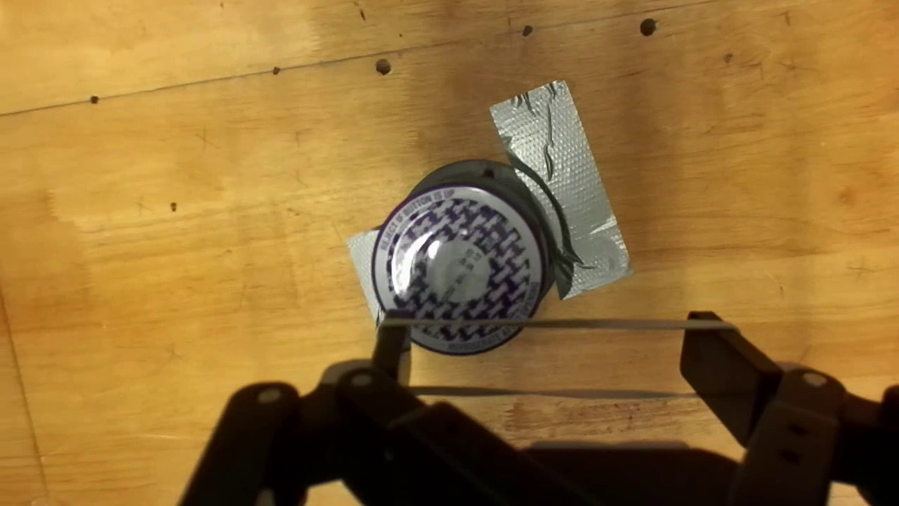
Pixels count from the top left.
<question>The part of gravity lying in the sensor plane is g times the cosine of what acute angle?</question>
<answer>approximately 82 degrees</answer>
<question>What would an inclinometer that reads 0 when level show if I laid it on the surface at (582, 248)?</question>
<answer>approximately 2 degrees</answer>
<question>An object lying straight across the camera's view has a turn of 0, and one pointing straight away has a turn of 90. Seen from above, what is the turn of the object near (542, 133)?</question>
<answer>approximately 69 degrees</answer>
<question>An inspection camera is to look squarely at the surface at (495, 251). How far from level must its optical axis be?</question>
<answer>approximately 83 degrees</answer>
